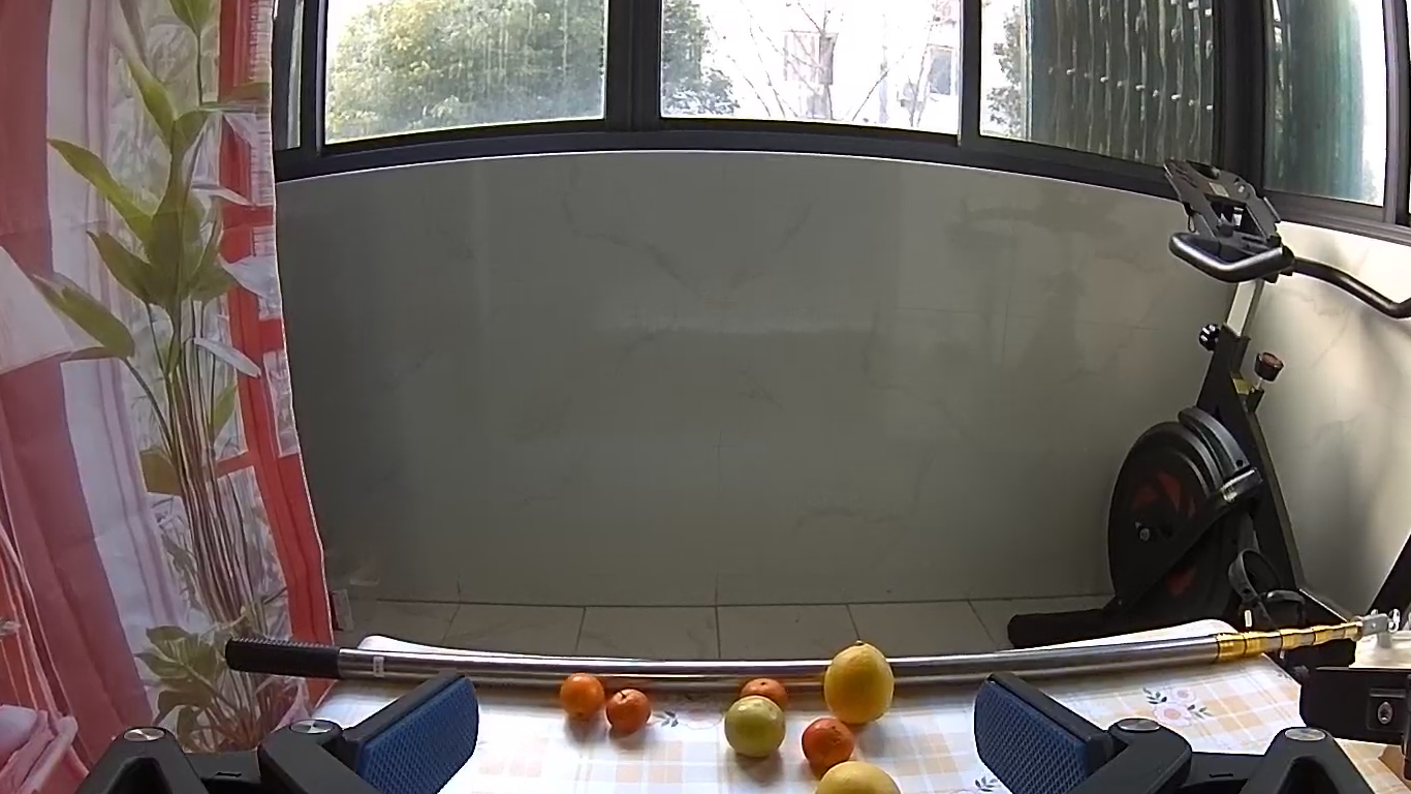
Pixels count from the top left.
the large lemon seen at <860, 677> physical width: 5.8 cm
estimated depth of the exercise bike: 124.2 cm
